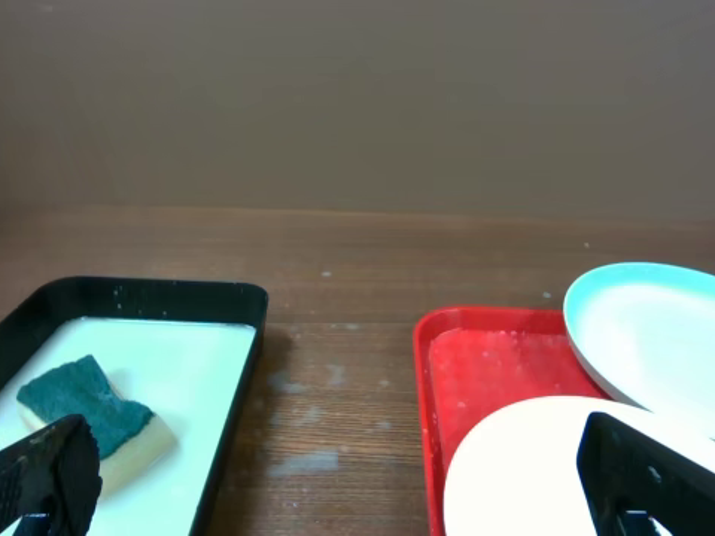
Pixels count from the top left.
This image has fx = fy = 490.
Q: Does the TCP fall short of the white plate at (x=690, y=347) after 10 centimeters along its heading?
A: yes
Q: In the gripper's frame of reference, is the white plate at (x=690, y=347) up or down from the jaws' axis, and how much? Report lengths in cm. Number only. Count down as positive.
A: +14.9
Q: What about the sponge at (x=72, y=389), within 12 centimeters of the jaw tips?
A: no
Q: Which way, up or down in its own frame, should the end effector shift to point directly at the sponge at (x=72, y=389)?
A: down
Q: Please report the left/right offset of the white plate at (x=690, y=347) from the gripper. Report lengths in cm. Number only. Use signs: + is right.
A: +27.8
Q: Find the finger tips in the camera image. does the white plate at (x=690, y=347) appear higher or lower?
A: higher
